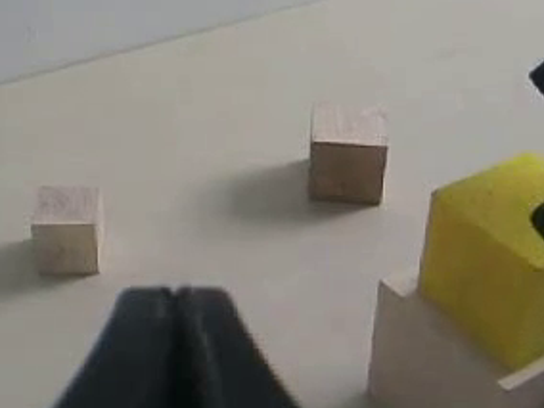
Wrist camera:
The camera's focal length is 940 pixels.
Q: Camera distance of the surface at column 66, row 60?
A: 776 mm.
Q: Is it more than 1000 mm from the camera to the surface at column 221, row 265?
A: No.
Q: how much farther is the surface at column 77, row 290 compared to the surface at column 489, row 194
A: 142 mm.
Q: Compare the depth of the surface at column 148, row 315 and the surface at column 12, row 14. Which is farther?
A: The surface at column 12, row 14.
